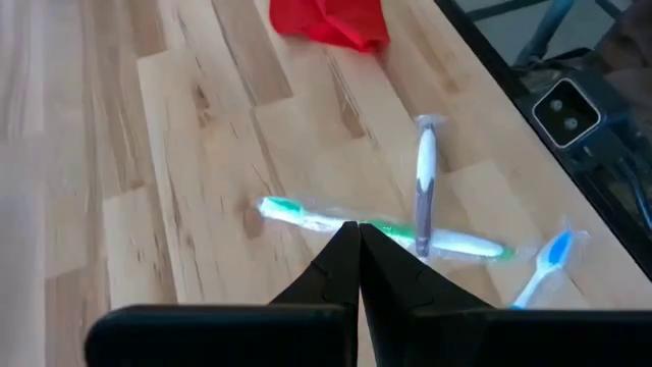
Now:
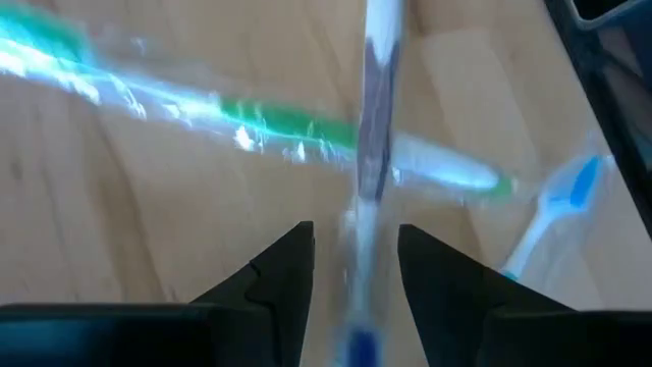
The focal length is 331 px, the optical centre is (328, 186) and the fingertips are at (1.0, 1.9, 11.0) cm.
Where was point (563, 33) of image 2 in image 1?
[554, 153]
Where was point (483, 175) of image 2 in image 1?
[496, 246]
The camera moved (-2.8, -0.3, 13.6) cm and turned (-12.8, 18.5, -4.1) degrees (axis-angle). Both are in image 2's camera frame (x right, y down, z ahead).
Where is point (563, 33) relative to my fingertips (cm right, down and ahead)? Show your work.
Same point in image 1: (554, 153)
Lens distortion: small
Without the rotation = (554, 153) rotated by (12.8, -18.5, 4.1) degrees = (431, 97)
Parallax in x = 431 − 563 = -132 px
Pixels from centre = 431 − 328 = 103 px
Depth = (focal length × move right − pixels from centre × move ahead) ÷ parallax = (331 × (-2.8) − 103 × 13.6) ÷ (-132) = (-926.8 − 1400.8) ÷ (-132) = -2327.6 ÷ (-132) = 17.6 cm
Right of the camera ≈ 12.7 cm
Down from the camera ≈ -8.3 cm
From the fingertips = (right, down, depth) − fingertips = (12.7, -8.3, 17.6) − (1.0, 1.9, 11.0) = (11.7, -10.2, 6.6) cm
Between the fingers? no
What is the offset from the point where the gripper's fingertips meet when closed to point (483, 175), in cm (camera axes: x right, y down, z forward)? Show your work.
Same point in image 1: (496, 246)
Lens distortion: small
Without the rotation = (496, 246) rotated by (12.8, -18.5, 4.1) degrees = (373, 176)
Parallax in x = 373 − 483 = -110 px
Pixels from centre = 373 − 328 = 45 px
Depth = (focal length × move right − pixels from centre × move ahead) ÷ parallax = (331 × (-2.8) − 45 × 13.6) ÷ (-110) = (-926.8 − 612) ÷ (-110) = -1538.8 ÷ (-110) = 14.0 cm
Right of the camera = (x − centre x) × depth ÷ focal length = (483 − 328) × 14.0 ÷ 331 = 6.6 cm
Down from the camera = (y − centre y) × depth ÷ focal length = (175 − 186) × 14.0 ÷ 331 = -0.5 cm
From the fingertips = (right, down, depth) − fingertips = (6.6, -0.5, 14.0) − (1.0, 1.9, 11.0) = (5.6, -2.4, 3.0) cm
Between the fingers? no
